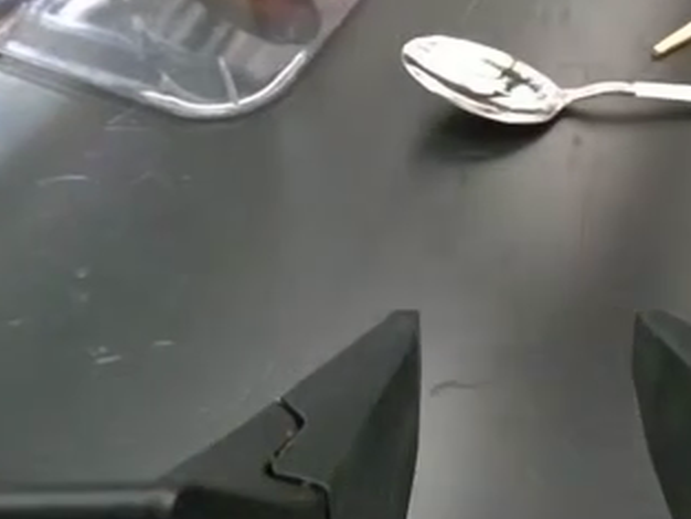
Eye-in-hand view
range to the point at (588,332): 178 mm
deeper of the point at (228,18) and the point at (661,261): the point at (228,18)
the point at (184,179) depth (from camera): 227 mm
